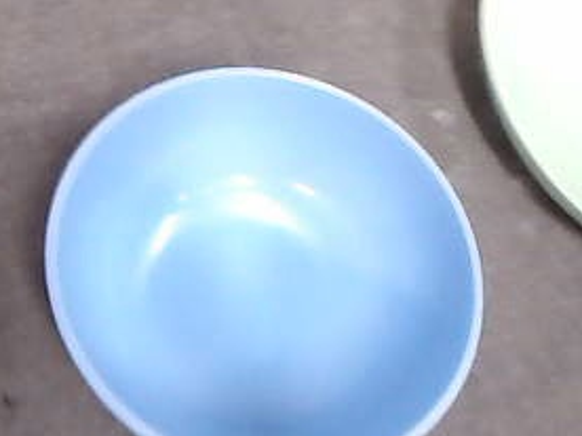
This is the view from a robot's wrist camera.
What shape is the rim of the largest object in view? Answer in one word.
Round

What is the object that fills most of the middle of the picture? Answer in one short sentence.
It is a shiny blue bowl.

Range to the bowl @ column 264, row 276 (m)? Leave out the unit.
0.341

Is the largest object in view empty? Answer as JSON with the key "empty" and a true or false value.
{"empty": true}

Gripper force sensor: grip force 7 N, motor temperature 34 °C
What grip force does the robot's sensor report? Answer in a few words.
7 N

